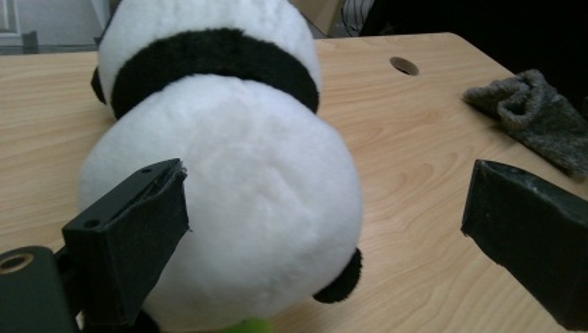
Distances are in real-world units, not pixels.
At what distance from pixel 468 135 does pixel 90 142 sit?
0.404 m

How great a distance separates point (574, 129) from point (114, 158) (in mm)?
491

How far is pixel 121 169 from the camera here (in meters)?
0.108

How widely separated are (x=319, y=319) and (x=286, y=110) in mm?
137

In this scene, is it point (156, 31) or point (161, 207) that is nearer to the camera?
point (161, 207)

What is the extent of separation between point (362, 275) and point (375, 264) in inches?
0.60

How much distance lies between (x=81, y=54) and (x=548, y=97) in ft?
1.708

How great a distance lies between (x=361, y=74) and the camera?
40.8cm

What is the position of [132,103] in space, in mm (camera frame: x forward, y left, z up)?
(155, 84, 33)

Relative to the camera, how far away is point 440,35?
589mm

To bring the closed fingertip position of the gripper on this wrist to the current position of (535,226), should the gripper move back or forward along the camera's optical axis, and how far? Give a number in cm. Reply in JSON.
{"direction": "back", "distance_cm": 4.4}

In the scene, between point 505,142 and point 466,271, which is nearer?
point 466,271

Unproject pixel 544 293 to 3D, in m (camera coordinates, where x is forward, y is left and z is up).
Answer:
(0.067, -0.056, -0.028)

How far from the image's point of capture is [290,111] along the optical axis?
0.133m

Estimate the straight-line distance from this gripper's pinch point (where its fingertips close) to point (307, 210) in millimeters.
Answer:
20

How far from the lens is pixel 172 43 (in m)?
0.148

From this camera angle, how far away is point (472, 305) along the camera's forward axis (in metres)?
0.224

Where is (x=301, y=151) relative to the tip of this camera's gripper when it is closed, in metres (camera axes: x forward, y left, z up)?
(0.015, 0.007, 0.008)

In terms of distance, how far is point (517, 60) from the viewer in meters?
0.641

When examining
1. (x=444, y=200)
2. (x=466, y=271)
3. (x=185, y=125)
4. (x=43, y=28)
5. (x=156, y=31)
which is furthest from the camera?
(x=43, y=28)

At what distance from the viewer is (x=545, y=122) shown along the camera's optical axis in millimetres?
382

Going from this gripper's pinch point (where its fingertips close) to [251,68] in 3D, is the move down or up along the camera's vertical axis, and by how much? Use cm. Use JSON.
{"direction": "up", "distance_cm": 5.0}

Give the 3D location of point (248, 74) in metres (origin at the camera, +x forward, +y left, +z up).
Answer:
(0.146, 0.022, 0.045)

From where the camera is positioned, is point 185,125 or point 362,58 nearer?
point 185,125

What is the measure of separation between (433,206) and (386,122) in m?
0.114

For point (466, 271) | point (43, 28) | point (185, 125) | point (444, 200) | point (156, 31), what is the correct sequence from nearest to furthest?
1. point (185, 125)
2. point (156, 31)
3. point (466, 271)
4. point (444, 200)
5. point (43, 28)

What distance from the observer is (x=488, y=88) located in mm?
396
